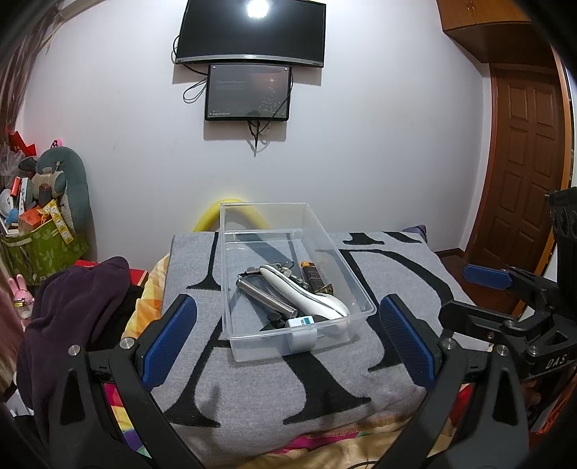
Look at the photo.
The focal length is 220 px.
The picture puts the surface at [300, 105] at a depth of forty inches.
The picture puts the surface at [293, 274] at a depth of fourteen inches.
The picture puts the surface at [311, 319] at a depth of ten inches.
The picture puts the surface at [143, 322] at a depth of thirteen inches.
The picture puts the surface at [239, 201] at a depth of forty-five inches.
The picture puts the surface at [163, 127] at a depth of thirty-five inches.
